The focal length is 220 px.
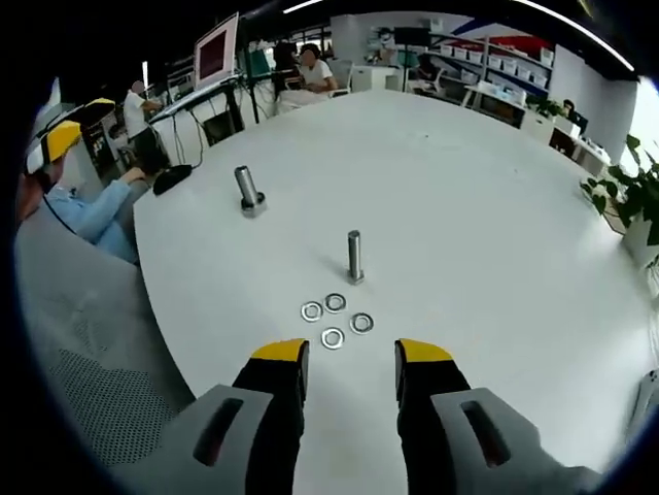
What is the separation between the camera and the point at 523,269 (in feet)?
0.620

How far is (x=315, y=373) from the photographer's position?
0.467ft

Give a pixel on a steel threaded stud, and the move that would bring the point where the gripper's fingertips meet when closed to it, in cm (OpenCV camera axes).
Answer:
[355, 256], offset (-0.3, -4.7, 4.2)

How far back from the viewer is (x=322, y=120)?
0.518 m

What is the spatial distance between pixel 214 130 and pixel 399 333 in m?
2.319

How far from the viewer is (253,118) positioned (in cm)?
171.1

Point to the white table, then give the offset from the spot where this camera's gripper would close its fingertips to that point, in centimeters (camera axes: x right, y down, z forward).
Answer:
(462, 207), offset (14.5, -10.6, 13.0)

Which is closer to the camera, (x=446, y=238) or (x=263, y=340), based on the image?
(x=263, y=340)

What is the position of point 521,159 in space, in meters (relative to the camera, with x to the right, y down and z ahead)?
(0.456, -0.223, 0.391)

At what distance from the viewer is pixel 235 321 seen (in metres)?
0.172

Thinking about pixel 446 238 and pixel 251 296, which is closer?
pixel 251 296

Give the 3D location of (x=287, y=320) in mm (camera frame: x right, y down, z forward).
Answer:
(-49, 63, 173)

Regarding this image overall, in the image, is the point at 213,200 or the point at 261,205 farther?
the point at 213,200

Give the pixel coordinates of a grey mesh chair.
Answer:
[93, 351]

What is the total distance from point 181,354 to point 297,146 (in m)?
0.401

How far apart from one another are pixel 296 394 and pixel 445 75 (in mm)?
5230

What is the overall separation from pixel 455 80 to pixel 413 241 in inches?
196.10

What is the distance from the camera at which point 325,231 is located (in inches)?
9.40

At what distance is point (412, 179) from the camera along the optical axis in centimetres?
30.1

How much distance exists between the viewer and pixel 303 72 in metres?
1.668

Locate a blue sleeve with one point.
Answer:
[93, 211]
